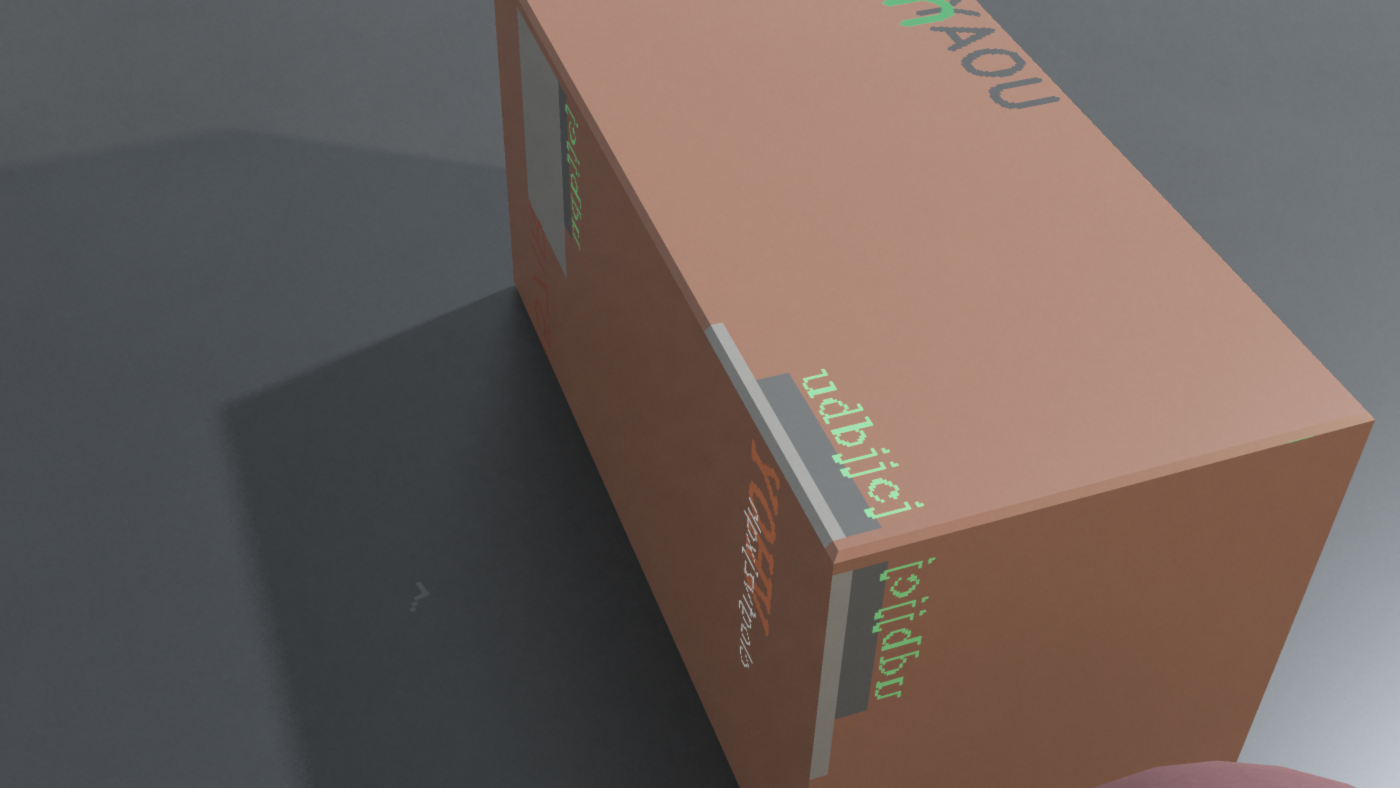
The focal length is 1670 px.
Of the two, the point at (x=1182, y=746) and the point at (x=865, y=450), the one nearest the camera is the point at (x=865, y=450).
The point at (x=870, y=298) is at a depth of 19.2 centimeters.
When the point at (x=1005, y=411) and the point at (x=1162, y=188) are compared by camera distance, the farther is the point at (x=1162, y=188).
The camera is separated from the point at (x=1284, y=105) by 34.6 centimeters.
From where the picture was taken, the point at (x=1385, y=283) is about 30.3 centimeters away.
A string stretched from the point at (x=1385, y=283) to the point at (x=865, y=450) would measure 17.0 centimeters.
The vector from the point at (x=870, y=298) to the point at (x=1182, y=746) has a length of 7.4 centimeters.
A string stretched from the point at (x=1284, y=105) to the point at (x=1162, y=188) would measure 4.4 centimeters.
